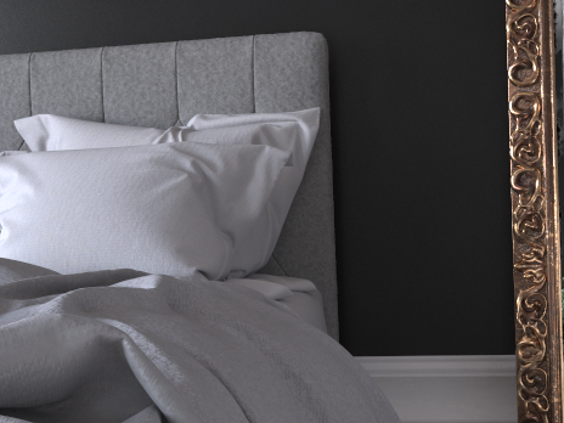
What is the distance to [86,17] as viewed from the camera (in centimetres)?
338

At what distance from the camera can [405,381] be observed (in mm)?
3248

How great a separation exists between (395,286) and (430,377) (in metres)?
0.29

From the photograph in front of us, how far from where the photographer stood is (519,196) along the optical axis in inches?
119

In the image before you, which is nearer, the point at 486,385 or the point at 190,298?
the point at 190,298

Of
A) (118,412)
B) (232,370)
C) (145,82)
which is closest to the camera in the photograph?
(118,412)

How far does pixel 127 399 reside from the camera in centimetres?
115

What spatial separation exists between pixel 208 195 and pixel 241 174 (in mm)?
103

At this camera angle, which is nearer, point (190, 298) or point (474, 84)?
point (190, 298)

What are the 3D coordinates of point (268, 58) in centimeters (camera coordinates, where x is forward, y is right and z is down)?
(313, -4, -44)

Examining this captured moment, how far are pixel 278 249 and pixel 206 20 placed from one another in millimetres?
752

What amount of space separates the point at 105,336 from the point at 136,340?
1.88 feet

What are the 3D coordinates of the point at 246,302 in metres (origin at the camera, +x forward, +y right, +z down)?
(2.26, -0.08, 0.19)

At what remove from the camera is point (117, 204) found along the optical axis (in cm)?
261

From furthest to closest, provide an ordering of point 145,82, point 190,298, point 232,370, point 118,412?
1. point 145,82
2. point 190,298
3. point 232,370
4. point 118,412

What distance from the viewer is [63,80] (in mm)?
3233

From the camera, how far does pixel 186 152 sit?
2766 mm

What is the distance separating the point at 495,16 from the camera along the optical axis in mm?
3174

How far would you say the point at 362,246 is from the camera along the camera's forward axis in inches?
129

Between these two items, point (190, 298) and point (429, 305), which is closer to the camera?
point (190, 298)

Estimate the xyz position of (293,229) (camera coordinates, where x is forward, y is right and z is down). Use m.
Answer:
(3.13, 0.03, 0.05)

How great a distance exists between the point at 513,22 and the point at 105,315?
66.5 inches

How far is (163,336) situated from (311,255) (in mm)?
1368
